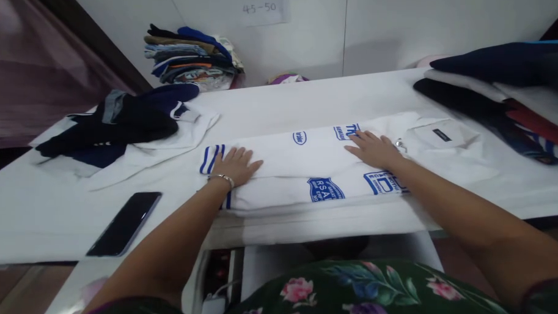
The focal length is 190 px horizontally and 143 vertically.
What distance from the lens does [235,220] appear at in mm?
444

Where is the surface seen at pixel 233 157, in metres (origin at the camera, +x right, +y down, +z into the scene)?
(-0.121, 0.000, 0.529)

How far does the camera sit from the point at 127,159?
61.3cm

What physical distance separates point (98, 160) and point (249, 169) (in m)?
0.485

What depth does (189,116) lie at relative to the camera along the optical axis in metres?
0.682

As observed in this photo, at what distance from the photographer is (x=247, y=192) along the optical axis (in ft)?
1.434

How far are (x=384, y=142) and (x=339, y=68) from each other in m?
1.295

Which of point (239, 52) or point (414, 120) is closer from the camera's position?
point (414, 120)

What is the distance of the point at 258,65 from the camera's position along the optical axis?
1.360 metres

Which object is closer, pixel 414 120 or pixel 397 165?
pixel 397 165

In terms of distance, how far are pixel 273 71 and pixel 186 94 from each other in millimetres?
866

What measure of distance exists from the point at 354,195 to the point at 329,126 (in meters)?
0.270

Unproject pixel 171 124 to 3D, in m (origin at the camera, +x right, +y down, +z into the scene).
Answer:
(-0.344, -0.142, 0.623)

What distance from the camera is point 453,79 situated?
1.634 ft

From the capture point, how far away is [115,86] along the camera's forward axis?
154.5 centimetres

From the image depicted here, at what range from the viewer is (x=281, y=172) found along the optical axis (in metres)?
0.475

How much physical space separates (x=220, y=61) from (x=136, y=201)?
1015 millimetres

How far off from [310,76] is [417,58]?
82.8cm

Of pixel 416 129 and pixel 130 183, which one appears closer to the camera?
pixel 416 129

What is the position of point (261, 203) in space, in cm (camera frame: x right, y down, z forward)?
(-3.3, 12.2, 41.6)

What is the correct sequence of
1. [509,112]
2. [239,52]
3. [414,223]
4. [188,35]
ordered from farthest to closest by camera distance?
[239,52], [188,35], [509,112], [414,223]

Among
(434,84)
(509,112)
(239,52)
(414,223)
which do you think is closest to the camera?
(414,223)

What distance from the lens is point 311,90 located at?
2.346ft
